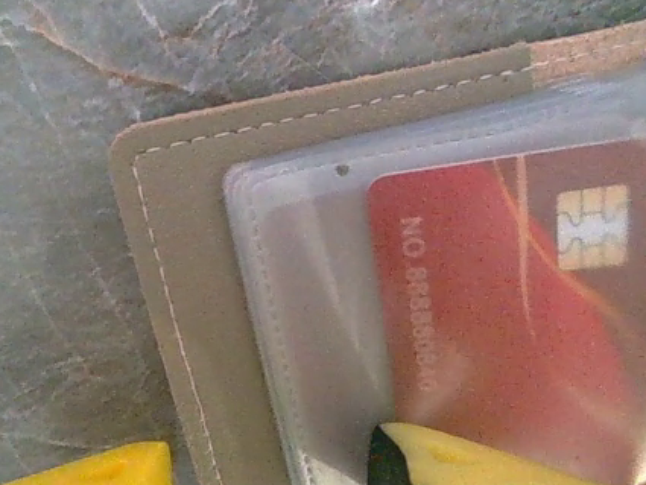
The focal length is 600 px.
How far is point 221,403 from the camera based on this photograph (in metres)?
0.096

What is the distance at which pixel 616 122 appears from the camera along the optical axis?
84mm

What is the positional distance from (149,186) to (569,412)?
0.071 m

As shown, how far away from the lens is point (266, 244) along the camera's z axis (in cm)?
8.4

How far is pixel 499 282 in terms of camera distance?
86 millimetres

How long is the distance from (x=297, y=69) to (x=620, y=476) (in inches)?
3.14

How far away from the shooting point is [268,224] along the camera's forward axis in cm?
8.3

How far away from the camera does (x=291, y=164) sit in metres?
0.082

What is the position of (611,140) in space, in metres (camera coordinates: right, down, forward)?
(0.039, -0.014, 0.084)

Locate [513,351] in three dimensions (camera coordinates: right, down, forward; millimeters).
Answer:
(27, 16, 90)

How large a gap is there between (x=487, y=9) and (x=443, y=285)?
39 millimetres

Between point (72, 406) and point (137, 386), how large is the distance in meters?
0.011

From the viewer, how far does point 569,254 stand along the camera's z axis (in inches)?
3.37

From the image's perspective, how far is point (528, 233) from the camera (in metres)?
0.085

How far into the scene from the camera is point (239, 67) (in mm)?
82

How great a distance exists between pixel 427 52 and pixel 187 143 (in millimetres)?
37

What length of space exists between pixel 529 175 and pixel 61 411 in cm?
7.9

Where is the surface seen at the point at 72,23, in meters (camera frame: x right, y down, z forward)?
(-0.034, -0.029, 0.077)

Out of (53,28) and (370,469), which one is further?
(370,469)
